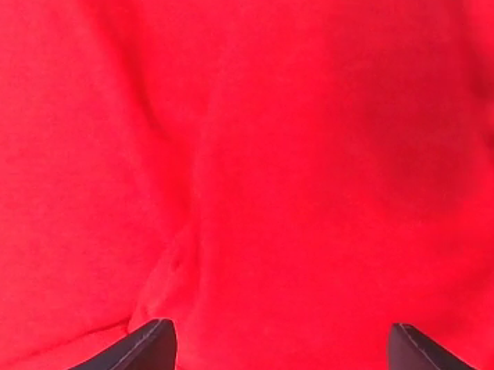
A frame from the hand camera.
The side-to-side move that centers the gripper on the red cloth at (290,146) is 0.3 centimetres right.
The forward offset of the red cloth from the gripper's fingertips along the approach axis is 9.1 centimetres.
